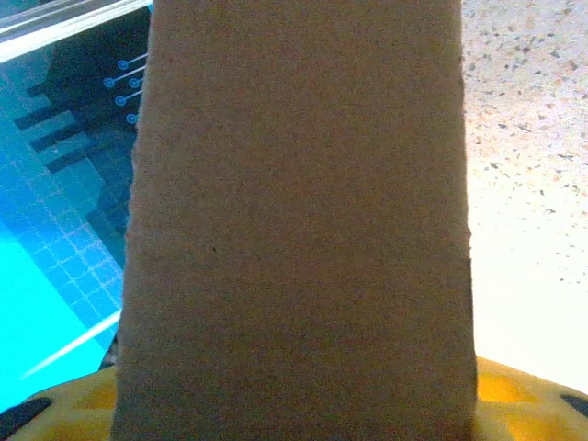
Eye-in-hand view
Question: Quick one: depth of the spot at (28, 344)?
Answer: 0.634 m

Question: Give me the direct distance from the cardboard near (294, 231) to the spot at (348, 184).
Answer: 0.011 m

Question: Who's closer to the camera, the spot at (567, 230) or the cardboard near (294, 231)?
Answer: The cardboard near (294, 231)

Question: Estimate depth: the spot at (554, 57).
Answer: 0.155 m

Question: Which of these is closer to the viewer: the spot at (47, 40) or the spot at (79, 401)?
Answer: The spot at (79, 401)

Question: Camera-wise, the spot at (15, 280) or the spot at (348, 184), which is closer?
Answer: The spot at (348, 184)

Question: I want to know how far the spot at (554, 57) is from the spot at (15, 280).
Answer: 0.784 m

